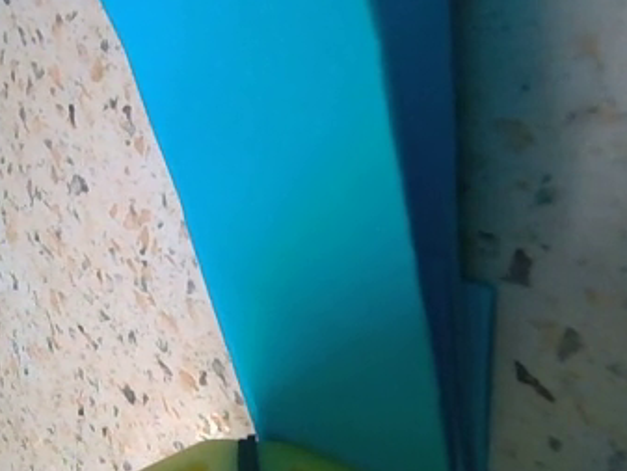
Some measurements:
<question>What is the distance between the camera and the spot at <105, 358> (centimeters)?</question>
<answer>about 12.7 centimeters</answer>
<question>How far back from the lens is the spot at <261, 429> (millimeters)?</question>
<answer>about 94 millimeters</answer>
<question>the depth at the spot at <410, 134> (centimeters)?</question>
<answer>about 6.4 centimeters</answer>
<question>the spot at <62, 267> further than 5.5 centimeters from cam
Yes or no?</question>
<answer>yes</answer>
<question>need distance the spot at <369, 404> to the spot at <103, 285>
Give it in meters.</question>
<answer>about 0.061 meters</answer>
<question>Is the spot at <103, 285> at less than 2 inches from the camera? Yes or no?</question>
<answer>no</answer>
